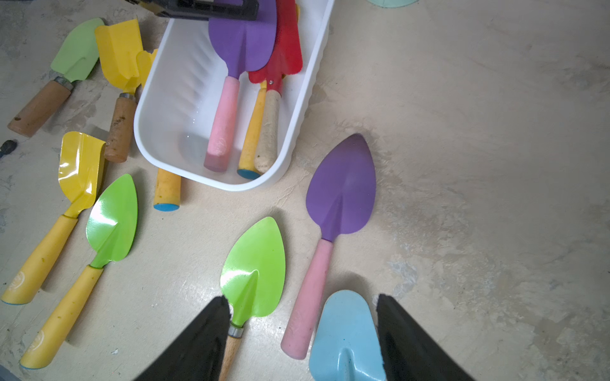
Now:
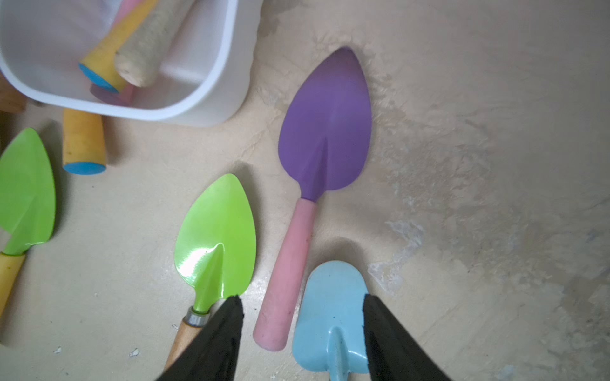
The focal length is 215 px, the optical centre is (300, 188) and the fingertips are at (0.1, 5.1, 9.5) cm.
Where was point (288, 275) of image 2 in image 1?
[310, 299]
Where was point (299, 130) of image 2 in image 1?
[322, 187]
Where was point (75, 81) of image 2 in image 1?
[173, 150]
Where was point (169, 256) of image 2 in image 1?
[215, 277]
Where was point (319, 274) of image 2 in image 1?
[334, 300]
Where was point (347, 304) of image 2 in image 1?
[355, 328]
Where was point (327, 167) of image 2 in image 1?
[342, 216]
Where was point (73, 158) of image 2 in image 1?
[162, 200]
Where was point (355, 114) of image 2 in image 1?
[363, 179]
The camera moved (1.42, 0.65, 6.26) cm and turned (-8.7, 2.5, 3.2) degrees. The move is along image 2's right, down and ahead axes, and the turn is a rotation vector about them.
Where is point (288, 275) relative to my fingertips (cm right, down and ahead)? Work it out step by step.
Match in image 1: (310, 299)
Lens distortion: small
With the camera's turn undone = (310, 299) rotated by (8.7, -2.5, -3.2) degrees = (305, 260)
Disparity in x = 305 − 288 = 17 px
Pixels from centre = 305 − 300 = 5 px
Depth = (focal length × move right − pixels from centre × move ahead) / disparity = (215 × 1.42 − 5 × 6.26) / 17 = (305.3 − 31.3) / 17 = 274 / 17 = 16.1 cm
Right of the camera ≈ -1.0 cm
Down from the camera ≈ 6.1 cm
Offset = (right, down, depth) − fingertips = (-1.0, 6.1, 16.1) − (0.1, 5.1, 9.5) = (-1.1, 1.0, 6.6) cm
Would closing now pinch that exact spot? no
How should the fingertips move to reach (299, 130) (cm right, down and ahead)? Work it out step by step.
Match in image 1: (322, 187)
Lens distortion: small, but non-square pixels can throw off triangulation
Depth by eye ≈ 18.1 cm
Right of the camera ≈ -0.1 cm
Down from the camera ≈ -4.6 cm
Offset = (right, down, depth) − fingertips = (-0.1, -4.6, 18.1) − (0.1, 5.1, 9.5) = (-0.2, -9.7, 8.6) cm
Would closing now pinch that exact spot? no
